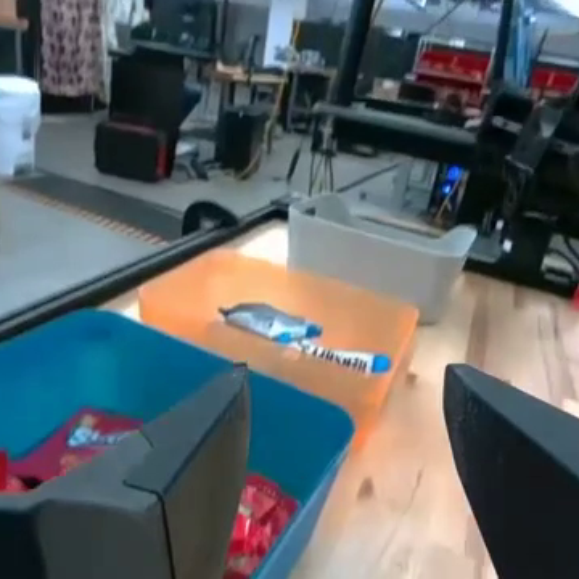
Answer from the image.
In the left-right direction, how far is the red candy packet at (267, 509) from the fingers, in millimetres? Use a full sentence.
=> With respect to the gripper tips, the lateral displacement of the red candy packet at (267, 509) is 28 mm to the left.
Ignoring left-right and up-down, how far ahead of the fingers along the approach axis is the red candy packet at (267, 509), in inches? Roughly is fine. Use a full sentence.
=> The red candy packet at (267, 509) lies ahead of the gripper tips, along the gripper axis, by 5 in.
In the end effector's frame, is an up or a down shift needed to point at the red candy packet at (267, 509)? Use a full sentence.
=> In gripper coordinates, pointing straight at the red candy packet at (267, 509) requires the gripper to move down.
